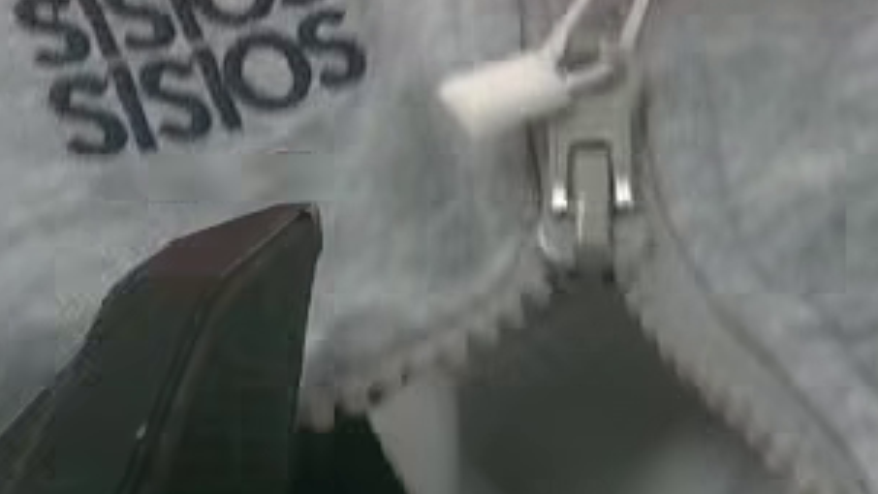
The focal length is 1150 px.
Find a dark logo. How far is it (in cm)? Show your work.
Position in the image: (167, 53)
Endpoints: (53, 79), (345, 14)
Size in the image = √((345 - 53)² + (79 - 14)²) = 299 px
Physical size ≈ 3.0 cm
Depth = focal length × physical size / size in the image = 1150 × 3.0 / 299 = 11.5 cm
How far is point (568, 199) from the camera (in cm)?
10.7
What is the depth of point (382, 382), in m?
0.103
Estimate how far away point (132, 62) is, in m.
0.115
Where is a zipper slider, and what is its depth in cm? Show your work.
Position in the image: (588, 169)
Endpoints: (586, 274), (592, 86)
Size in the image = √((592 - 586)² + (274 - 86)²) = 188 px
Physical size ≈ 1.8 cm
Depth = focal length × physical size / size in the image = 1150 × 1.8 / 188 = 11.0 cm
